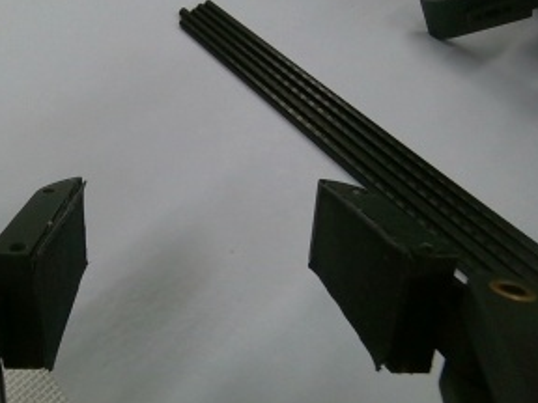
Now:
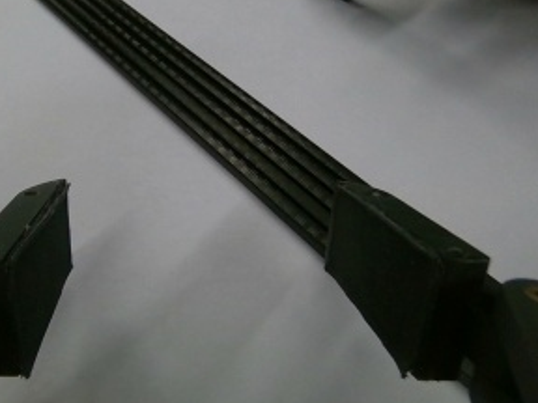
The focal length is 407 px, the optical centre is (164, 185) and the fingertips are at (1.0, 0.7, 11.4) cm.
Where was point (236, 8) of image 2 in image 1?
[344, 40]
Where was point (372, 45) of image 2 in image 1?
[465, 79]
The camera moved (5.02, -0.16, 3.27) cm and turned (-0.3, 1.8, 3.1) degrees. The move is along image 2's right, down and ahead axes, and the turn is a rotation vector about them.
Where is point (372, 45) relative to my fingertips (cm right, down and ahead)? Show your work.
Match in image 1: (465, 79)
Lens distortion: small
With the camera's turn undone = (465, 79) rotated by (0.3, -1.8, -3.1) degrees = (440, 64)
Disparity in x = 440 - 372 = 68 px
Pixels from centre = 440 - 164 = 276 px
Depth = (focal length * move right - pixels from centre * move ahead) / disparity = (407 * 5.02 - 276 * 3.27) / 68 = (2043.14 - 902.52) / 68 = 1140.62 / 68 = 16.8 cm
Right of the camera = (x - centre x) * depth / focal length = (372 - 164) * 16.8 / 407 = 8.6 cm
Down from the camera = (y - centre y) * depth / focal length = (45 - 185) * 16.8 / 407 = -5.8 cm
Offset = (right, down, depth) - fingertips = (8.6, -5.8, 16.8) - (1.0, 0.7, 11.4) = (7.6, -6.5, 5.4) cm
If I closed now, would that point be between the fingertips? no
